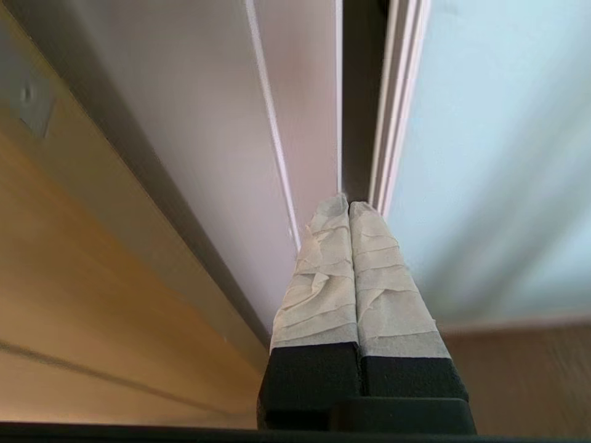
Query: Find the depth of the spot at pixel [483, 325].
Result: approx. 1000 mm
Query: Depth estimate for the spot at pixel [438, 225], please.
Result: approx. 562 mm
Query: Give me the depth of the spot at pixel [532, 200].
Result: approx. 519 mm
